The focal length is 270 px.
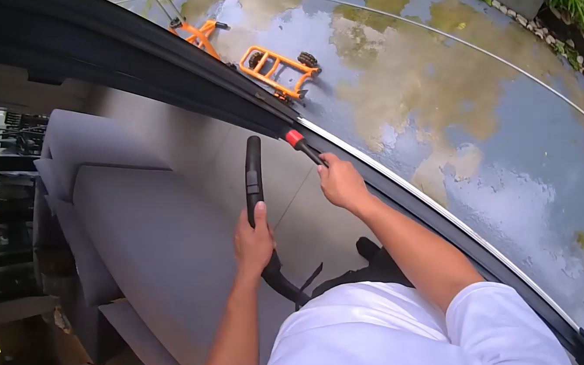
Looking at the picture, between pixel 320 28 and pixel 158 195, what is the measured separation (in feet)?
5.26

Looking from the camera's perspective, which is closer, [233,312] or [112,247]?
[233,312]

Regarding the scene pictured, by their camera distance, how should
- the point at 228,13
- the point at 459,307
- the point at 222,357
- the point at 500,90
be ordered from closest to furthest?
the point at 459,307 < the point at 222,357 < the point at 500,90 < the point at 228,13

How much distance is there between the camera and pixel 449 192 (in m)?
1.31

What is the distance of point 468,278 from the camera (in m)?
0.31

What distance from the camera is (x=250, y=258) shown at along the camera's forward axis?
1.417 feet

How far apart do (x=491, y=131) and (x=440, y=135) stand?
0.35 m

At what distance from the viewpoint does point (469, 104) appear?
4.307 feet

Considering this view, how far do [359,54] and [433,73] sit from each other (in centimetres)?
49.0

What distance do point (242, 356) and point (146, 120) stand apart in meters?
1.80

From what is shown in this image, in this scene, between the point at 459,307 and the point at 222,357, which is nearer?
the point at 459,307

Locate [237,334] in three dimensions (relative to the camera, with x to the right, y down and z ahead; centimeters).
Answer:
(-9.1, 24.3, 37.7)

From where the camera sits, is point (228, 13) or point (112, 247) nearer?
point (112, 247)

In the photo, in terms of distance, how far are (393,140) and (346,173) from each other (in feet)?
3.66

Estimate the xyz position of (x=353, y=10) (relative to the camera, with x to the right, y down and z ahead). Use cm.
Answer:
(42.2, -124.3, 159.5)

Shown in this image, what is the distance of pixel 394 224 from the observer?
39.9 cm

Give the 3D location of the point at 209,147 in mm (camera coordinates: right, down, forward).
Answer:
(-613, -265, 1922)

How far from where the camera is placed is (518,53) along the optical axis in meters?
1.15

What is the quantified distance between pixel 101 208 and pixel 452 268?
1.63 metres

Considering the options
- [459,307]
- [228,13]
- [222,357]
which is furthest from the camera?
[228,13]

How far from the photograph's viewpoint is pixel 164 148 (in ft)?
5.77

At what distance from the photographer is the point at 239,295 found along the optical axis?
1.326 ft

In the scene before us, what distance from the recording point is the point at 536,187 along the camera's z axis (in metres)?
1.12
